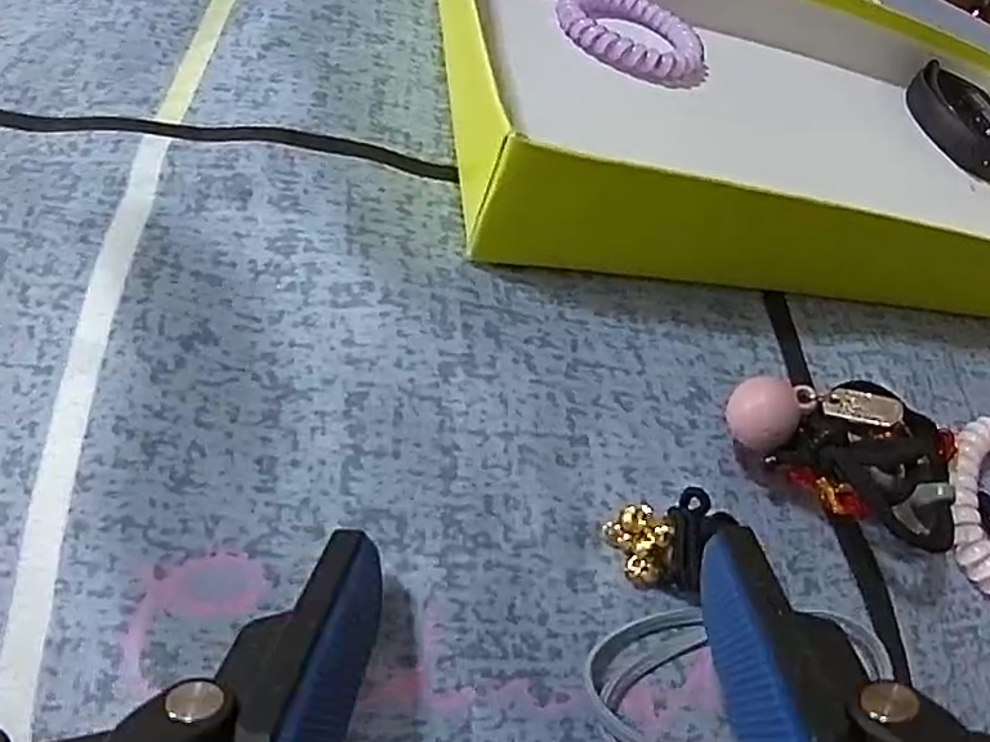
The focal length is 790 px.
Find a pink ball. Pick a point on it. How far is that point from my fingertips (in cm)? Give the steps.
Where the fingertips would meet: at (535, 550), depth ≈ 13.1 cm
Pink ball: at (767, 407), depth ≈ 15.2 cm
Forward = object depth - fingertip depth = 15.2 - 13.1 = 2.1 cm
Right of the fingertips ≈ 4.6 cm
Down from the fingertips ≈ -2.2 cm
Distance = sqrt(forward^2 + right^2 + down^2) = sqrt(2.1^2 + 4.6^2 + (-2.2)^2) = 5.5 cm
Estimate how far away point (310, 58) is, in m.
0.20
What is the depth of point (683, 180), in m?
0.16
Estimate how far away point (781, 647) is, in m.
0.09
